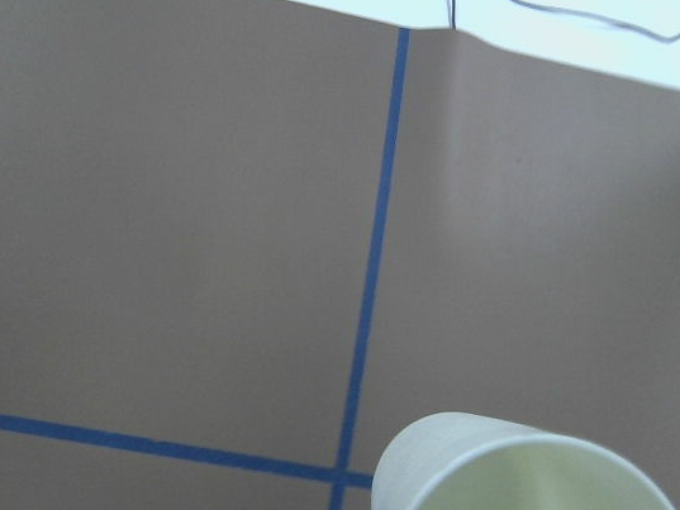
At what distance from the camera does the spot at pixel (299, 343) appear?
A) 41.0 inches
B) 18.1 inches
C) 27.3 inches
B
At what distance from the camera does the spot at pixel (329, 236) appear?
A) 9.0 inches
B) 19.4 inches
B
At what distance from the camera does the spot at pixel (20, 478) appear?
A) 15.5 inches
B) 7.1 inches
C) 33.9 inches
A
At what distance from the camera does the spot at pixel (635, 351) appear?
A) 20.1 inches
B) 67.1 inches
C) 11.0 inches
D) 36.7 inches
A
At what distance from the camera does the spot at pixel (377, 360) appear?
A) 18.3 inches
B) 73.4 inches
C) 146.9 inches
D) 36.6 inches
A
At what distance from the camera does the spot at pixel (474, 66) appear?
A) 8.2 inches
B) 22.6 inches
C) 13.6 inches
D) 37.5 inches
B
